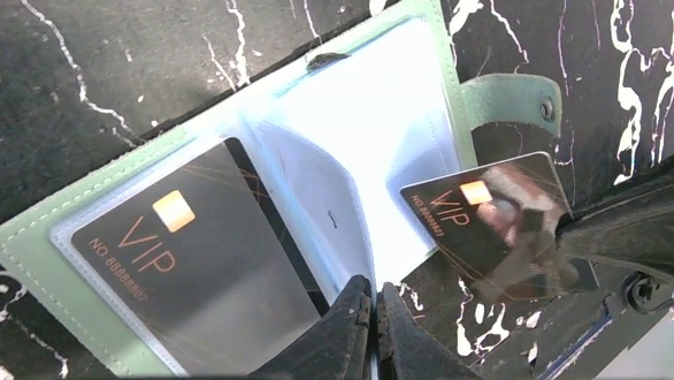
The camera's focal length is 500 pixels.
Q1. Would a 5 cm advance of the TCP along its approach vector fall short of the dark credit card seen at x=488, y=210? Return a boolean.
A1. false

Q2. What direction, left or right, puts the gripper in line with the dark credit card seen at x=488, y=210?
A2. right

